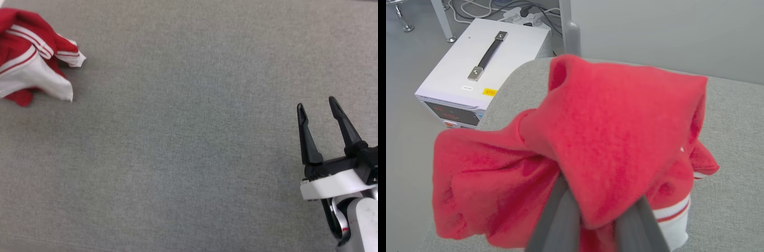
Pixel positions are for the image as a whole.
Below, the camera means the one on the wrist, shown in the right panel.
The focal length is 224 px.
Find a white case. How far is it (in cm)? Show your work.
Location: (487, 70)
Endpoints: (432, 115), (526, 25)
Size in pixels = sqrt((526 - 432)**2 + (115 - 25)**2) = 130 px
Real size ~ 39.5 cm
Distance from the camera = focal length * real size / size in pixels = 224 * 39.5 / 130 = 68.1 cm
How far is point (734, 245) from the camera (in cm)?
22.3
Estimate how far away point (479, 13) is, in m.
1.031
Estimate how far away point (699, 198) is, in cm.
24.8
